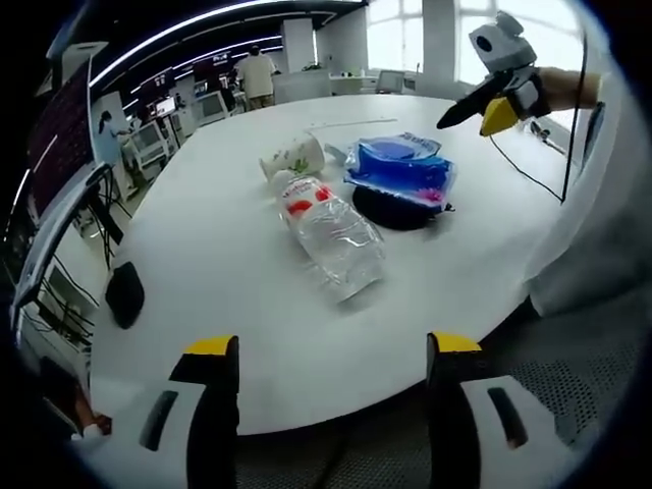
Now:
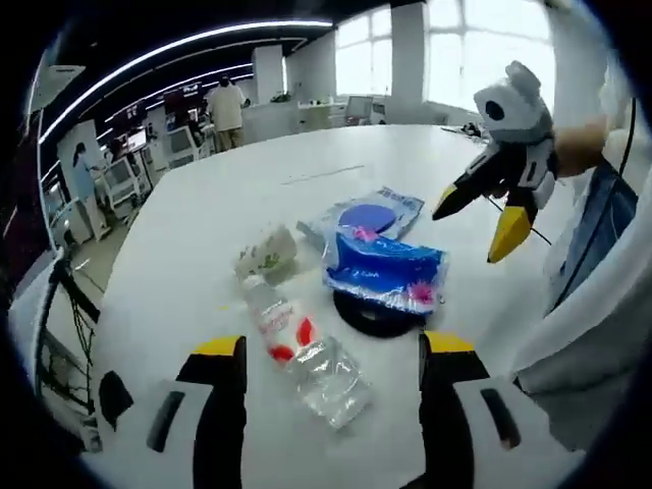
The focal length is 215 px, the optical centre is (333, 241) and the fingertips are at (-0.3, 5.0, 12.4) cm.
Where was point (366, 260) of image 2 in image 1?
[383, 168]
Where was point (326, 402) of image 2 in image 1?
[341, 266]
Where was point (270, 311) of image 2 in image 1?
[294, 181]
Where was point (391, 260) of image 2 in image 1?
[406, 166]
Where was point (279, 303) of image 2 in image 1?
[304, 179]
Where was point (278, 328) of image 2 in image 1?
[300, 191]
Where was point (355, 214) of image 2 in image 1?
[377, 146]
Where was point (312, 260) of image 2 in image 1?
[336, 174]
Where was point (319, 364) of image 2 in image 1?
[335, 227]
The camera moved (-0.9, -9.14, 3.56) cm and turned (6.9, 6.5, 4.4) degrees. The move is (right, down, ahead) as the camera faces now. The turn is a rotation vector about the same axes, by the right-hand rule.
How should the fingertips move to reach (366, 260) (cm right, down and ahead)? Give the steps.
In image 1: (383, 168)
Lens distortion: too large to triangulate
Estimated depth ~ 24.3 cm
Right of the camera = (x - centre x) * depth / focal length = (366 - 333) * 24.3 / 215 = 3.7 cm
Down from the camera = (y - centre y) * depth / focal length = (260 - 241) * 24.3 / 215 = 2.1 cm
From the fingertips = (right, down, depth) - fingertips = (3.7, 2.1, 24.3) - (-0.3, 5.0, 12.4) = (4.0, -2.9, 11.9) cm
Between the fingers? no
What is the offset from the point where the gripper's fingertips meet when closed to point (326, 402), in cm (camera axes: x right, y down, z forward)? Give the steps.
In image 1: (341, 266)
Lens distortion: too large to triangulate
Estimated depth ~ 13.8 cm
Right of the camera ~ -0.5 cm
Down from the camera ~ 13.0 cm
From the fingertips = (right, down, depth) - fingertips = (-0.5, 13.0, 13.8) - (-0.3, 5.0, 12.4) = (-0.2, 8.0, 1.4) cm
Between the fingers? no
